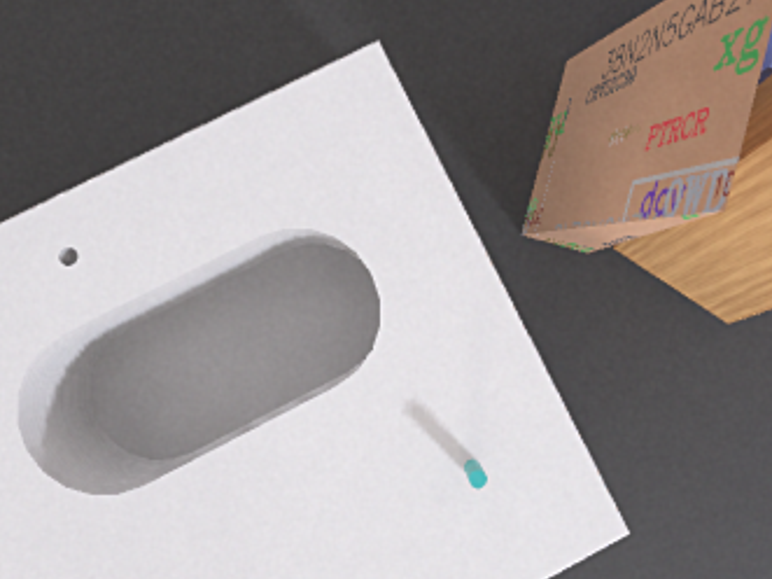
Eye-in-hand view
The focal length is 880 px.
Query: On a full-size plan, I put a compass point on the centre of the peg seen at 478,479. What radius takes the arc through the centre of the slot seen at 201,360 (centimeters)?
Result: 6.6
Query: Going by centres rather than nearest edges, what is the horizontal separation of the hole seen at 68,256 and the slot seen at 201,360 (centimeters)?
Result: 3.7
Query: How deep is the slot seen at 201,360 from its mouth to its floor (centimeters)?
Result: 4.7
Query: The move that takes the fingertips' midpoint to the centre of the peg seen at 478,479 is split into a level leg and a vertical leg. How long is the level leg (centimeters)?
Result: 2.1
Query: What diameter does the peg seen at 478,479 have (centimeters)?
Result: 0.4
